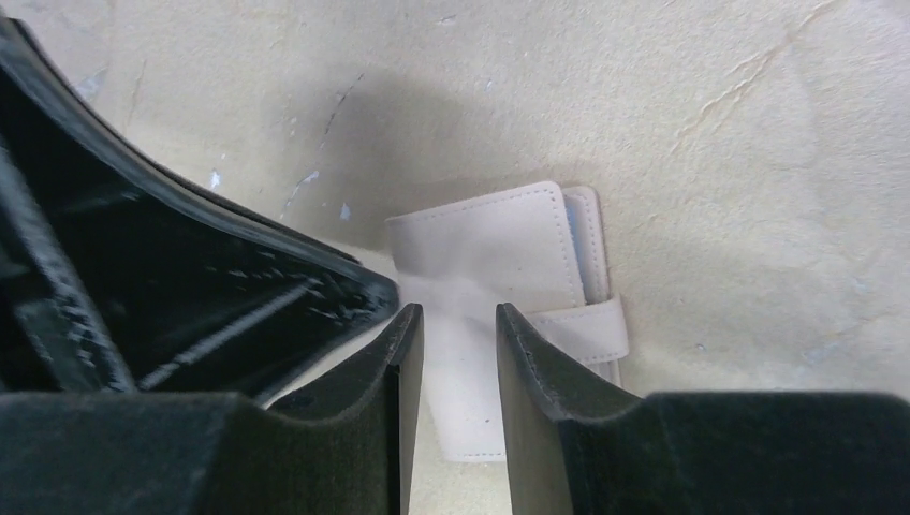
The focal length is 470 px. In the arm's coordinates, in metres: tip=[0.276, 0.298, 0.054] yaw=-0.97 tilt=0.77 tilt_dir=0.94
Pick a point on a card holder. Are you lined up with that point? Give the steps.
Card holder: pixel (494, 249)
Going straight down, the gripper lands at: (483, 291)
Gap right in the picture ≈ 0.004 m
Gap up in the picture ≈ 0.017 m
Picture right, in the arm's axes = (cos(yaw), sin(yaw)) = (cos(-0.97), sin(-0.97)) = (0.565, -0.825)
Picture up, in the arm's axes = (-sin(yaw), cos(yaw)) = (0.825, 0.565)
Move = gap right × picture right + gap up × picture up = 0.004 × (0.565, -0.825) + 0.017 × (0.825, 0.565) = (0.016, 0.006) m
Target = tip + move = (0.276, 0.298) + (0.016, 0.006) = (0.292, 0.304) m
Distance to move = √(0.016² + 0.006²) = 0.017 m
Lined up (within 0.02 m)? 0.017 < 0.02, so yes
